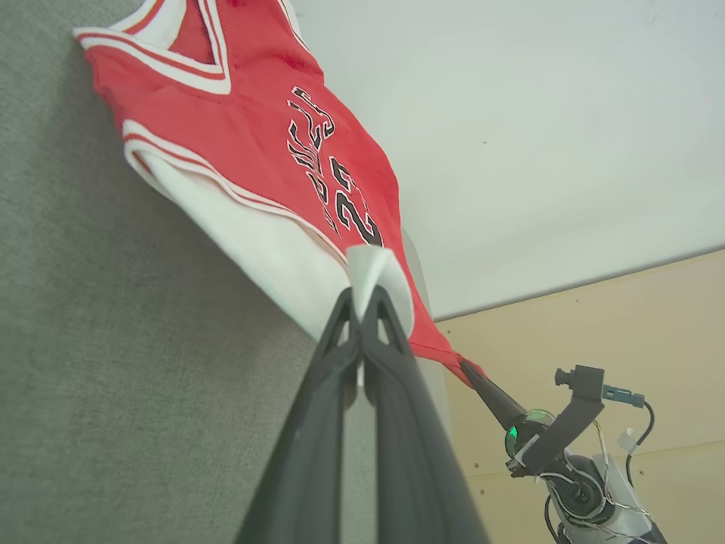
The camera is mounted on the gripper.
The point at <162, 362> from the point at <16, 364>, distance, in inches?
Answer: 2.4 in
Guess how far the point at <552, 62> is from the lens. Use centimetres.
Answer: 63.8 cm
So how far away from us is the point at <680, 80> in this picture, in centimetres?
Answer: 69.3 cm
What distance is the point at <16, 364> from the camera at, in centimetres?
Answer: 12.5 cm
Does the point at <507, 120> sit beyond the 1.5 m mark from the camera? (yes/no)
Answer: no
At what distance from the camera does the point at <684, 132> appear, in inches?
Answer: 31.6 in
